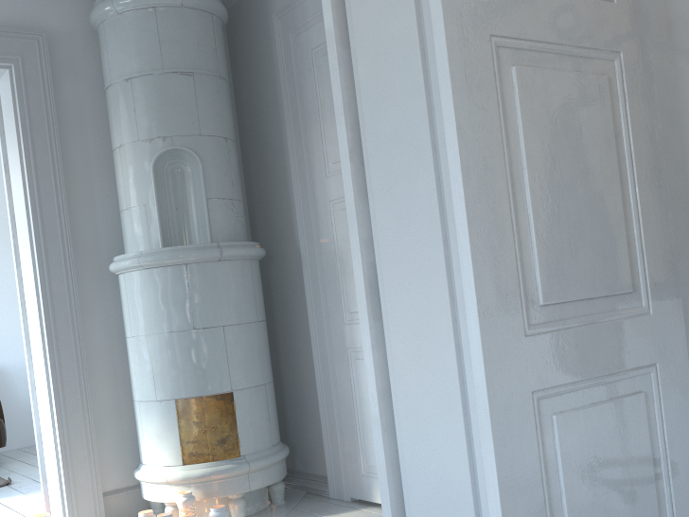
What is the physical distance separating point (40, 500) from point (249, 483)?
6.29ft

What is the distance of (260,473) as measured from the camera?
4.03 meters

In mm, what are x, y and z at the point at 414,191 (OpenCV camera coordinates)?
(144, -138, 1743)

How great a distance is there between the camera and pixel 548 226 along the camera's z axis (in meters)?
1.73

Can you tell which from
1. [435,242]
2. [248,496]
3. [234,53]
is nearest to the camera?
[435,242]

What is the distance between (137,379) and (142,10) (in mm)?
1762

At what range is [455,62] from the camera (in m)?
1.63

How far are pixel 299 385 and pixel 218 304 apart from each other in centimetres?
80

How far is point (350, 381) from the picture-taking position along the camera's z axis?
406cm

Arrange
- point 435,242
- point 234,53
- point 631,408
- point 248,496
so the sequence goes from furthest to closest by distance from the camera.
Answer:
point 234,53 → point 248,496 → point 631,408 → point 435,242

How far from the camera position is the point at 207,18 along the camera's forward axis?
4.25 m

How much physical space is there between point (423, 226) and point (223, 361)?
8.07 feet

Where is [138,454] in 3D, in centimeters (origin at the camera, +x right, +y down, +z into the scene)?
(-107, 102, 436)

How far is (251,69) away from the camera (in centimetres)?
474

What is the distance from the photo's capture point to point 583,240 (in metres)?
1.79

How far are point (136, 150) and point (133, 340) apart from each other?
915mm

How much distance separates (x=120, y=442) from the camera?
432 cm

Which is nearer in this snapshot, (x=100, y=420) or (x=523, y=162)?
(x=523, y=162)

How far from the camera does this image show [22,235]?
428 centimetres

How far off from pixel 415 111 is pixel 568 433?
73 cm

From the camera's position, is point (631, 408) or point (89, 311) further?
point (89, 311)

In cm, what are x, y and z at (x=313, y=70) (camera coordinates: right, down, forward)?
(-15, -91, 414)

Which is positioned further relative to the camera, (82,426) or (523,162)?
(82,426)
